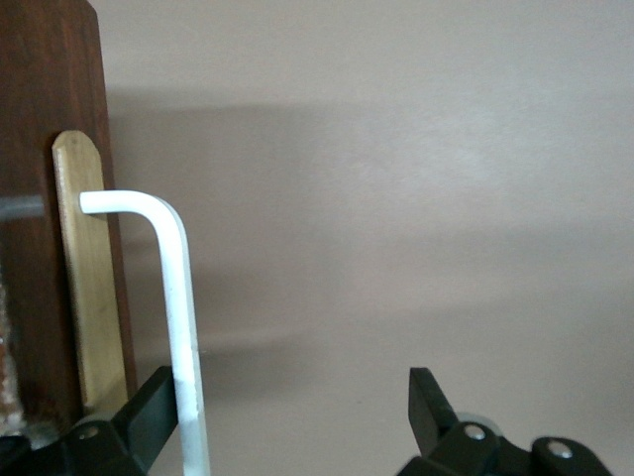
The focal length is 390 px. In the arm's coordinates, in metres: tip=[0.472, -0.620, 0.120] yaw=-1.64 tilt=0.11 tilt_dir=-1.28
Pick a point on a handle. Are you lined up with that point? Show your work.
Handle: at (183, 328)
Going straight down, the gripper lands at: (289, 316)
Gap right in the image ≈ -0.039 m
Gap up in the image ≈ 0.034 m (measured in the arm's xy plane; from this camera angle, the point appears below the landing spot)
Image right, in the arm's axes = (cos(yaw), sin(yaw)) = (cos(-1.64), sin(-1.64)) = (-0.069, -0.998)
Image up, in the arm's axes = (-sin(yaw), cos(yaw)) = (0.998, -0.069)
Move = gap right × image right + gap up × image up = -0.039 × (-0.069, -0.998) + 0.034 × (0.998, -0.069) = (0.037, 0.037) m
Goal = tip + move = (0.472, -0.620) + (0.037, 0.037) = (0.509, -0.583) m
Length of the move = √(0.037² + 0.037²) = 0.052 m
Lined up (within 0.02 m)? 0.052 ≥ 0.02, so no
